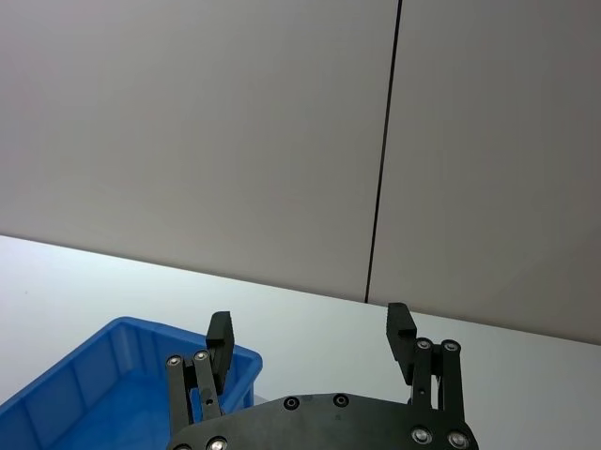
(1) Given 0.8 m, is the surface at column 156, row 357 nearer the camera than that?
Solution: yes
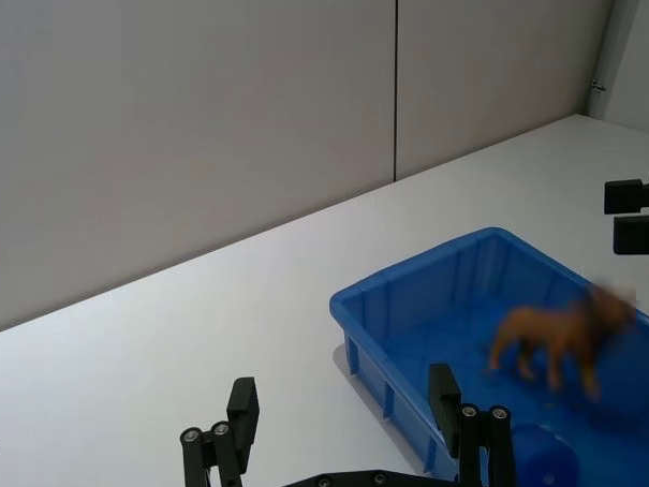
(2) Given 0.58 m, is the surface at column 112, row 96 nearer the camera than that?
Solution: yes
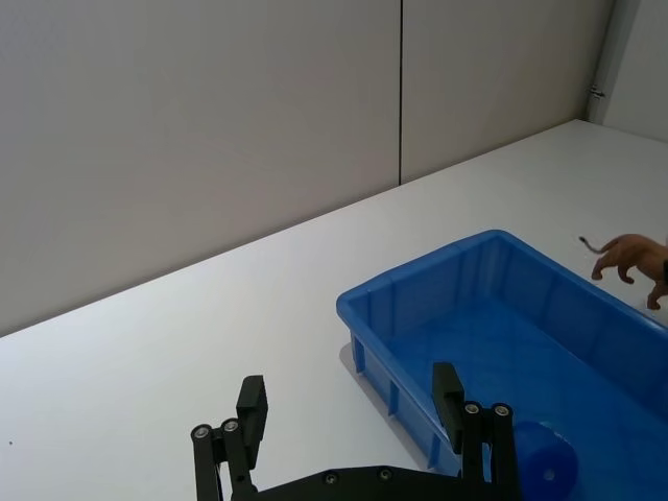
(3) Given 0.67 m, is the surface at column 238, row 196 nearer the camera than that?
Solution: yes
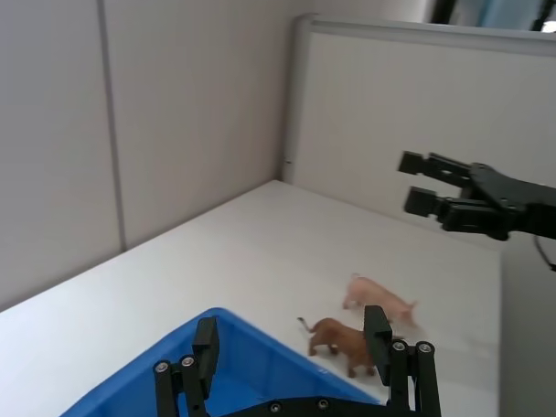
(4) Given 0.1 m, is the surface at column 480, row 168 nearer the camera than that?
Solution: no
